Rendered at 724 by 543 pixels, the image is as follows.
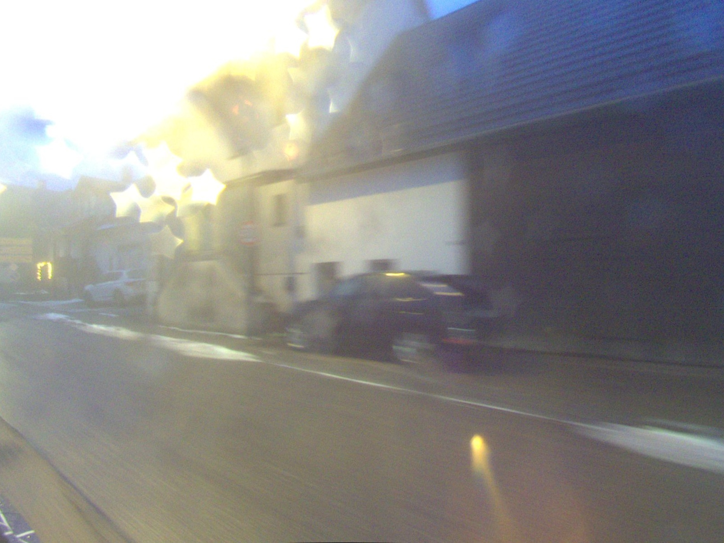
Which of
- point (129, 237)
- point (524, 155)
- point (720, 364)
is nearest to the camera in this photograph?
point (720, 364)

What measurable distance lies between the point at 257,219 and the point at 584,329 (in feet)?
23.2

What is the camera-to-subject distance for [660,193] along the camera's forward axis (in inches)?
268

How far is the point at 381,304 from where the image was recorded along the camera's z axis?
710cm

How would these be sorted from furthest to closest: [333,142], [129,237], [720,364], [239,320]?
[129,237], [239,320], [720,364], [333,142]

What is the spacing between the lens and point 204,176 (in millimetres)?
14299

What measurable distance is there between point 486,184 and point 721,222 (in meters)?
3.48

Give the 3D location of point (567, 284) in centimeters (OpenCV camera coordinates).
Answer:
(340, 22, 762)

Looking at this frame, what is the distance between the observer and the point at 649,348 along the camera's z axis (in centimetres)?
693

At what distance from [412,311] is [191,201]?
8211 millimetres

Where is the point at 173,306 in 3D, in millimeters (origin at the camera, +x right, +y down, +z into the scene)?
(-5406, 982, 12787)

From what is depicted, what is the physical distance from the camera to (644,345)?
6.98 meters

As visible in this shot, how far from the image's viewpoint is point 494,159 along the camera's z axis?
330 inches

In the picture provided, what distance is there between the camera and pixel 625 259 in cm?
714

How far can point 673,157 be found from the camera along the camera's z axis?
6741 millimetres

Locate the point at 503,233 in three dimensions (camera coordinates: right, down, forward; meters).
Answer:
(2.57, -0.67, 8.29)

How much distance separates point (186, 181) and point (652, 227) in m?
13.3

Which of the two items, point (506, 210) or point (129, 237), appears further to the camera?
point (129, 237)

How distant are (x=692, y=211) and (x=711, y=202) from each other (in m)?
0.24

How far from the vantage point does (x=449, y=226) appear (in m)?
9.07

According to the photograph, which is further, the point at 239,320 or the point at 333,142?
the point at 239,320

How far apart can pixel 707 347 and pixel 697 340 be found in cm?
15

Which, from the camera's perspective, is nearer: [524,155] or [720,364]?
[720,364]
